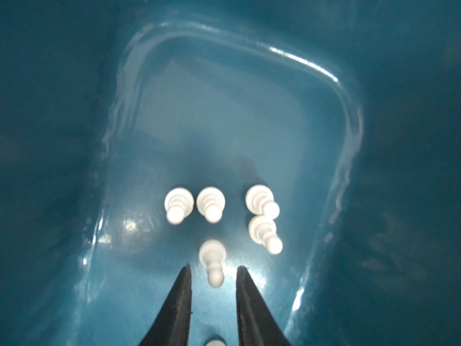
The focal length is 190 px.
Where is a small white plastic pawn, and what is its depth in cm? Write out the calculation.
Pixel: (262, 227)
Endpoints: (257, 215), (271, 254)
Apparent span = √((271 - 257)² + (254 - 215)²) = 41 px
Real span ≈ 2.2 cm
Depth = focal length × real span / apparent span = 190 × 2.2 / 41 = 10.2 cm
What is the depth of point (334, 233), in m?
0.115
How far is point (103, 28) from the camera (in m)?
0.083
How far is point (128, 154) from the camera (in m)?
0.105
